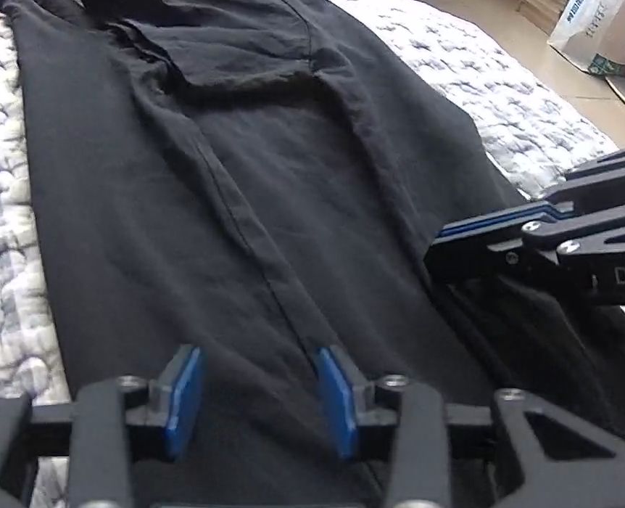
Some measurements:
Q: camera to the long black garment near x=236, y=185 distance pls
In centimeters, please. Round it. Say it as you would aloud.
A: Twenty-three centimetres.
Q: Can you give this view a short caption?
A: Grippers over dark clothing
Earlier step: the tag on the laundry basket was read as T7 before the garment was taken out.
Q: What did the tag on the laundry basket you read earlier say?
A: The laundry basket's tag said T7.
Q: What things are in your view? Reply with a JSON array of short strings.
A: ["dark garment", "quilted cover", "gripper with blue-padded fingers", "another black and blue gripper", "tiled floor", "white package with printing"]
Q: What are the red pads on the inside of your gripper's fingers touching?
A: The pads are blue, not red.
